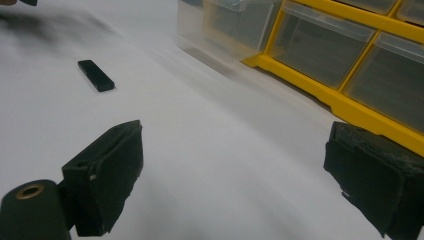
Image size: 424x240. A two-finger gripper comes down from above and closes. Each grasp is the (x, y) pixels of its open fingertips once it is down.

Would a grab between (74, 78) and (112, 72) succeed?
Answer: Yes

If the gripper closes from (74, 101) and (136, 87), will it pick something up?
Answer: No

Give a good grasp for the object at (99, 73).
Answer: [[76, 80], [112, 73]]

